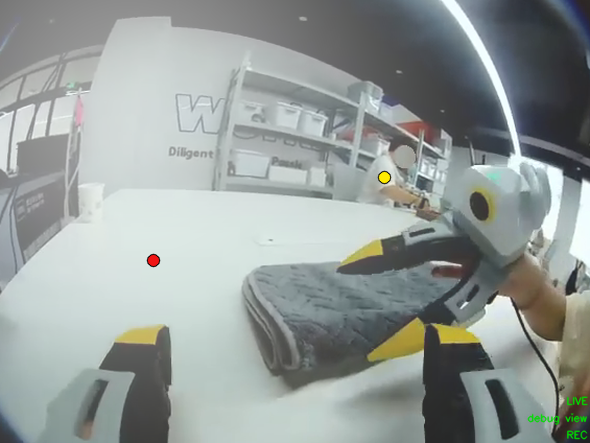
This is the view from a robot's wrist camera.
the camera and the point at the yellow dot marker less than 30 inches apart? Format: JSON {"result": false}
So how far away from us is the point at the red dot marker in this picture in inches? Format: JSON {"result_in": 11.2}
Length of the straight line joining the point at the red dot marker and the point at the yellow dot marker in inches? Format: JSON {"result_in": 59.9}
